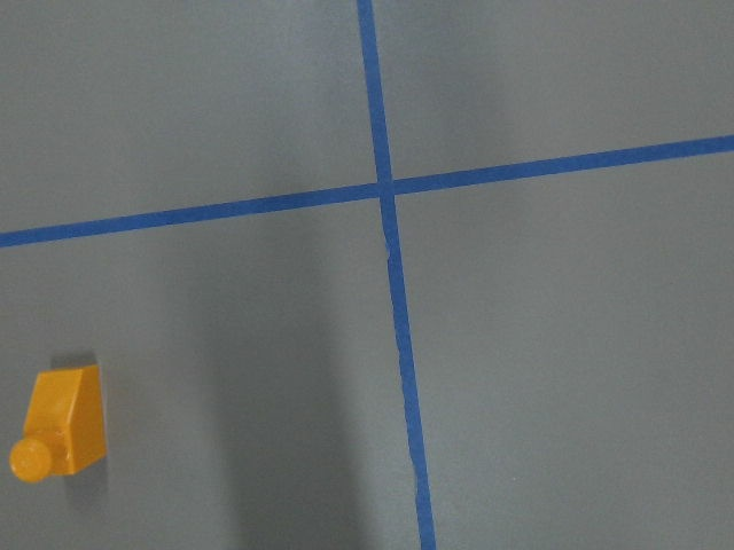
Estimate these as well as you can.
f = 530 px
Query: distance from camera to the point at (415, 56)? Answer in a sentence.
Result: Along the camera's viewing axis, the point at (415, 56) is 354 mm out.
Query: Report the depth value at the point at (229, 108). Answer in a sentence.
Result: Looking through the camera, the point at (229, 108) is about 361 mm away.
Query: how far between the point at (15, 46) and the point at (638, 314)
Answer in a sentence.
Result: From the point at (15, 46) to the point at (638, 314) it is 463 mm.
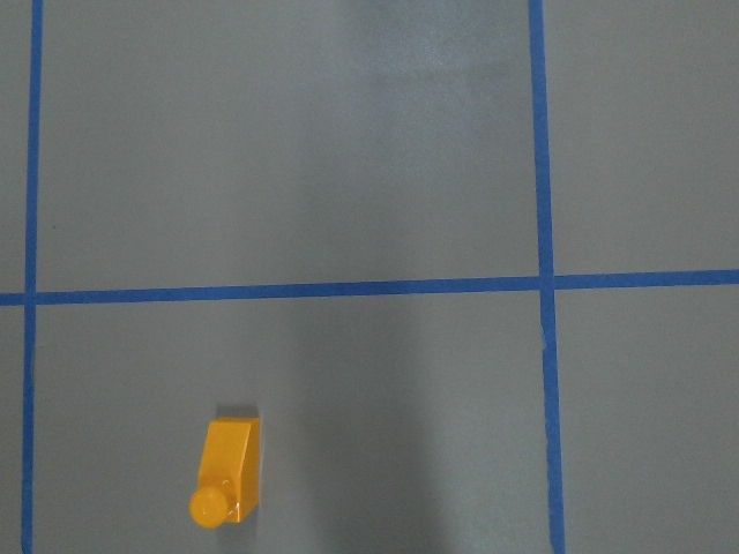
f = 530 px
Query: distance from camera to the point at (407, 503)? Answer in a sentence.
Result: Along the camera's viewing axis, the point at (407, 503) is 383 mm out.
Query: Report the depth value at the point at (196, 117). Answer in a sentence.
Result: Looking through the camera, the point at (196, 117) is about 418 mm away.
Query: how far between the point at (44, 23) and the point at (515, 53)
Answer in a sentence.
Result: From the point at (44, 23) to the point at (515, 53) it is 381 mm.
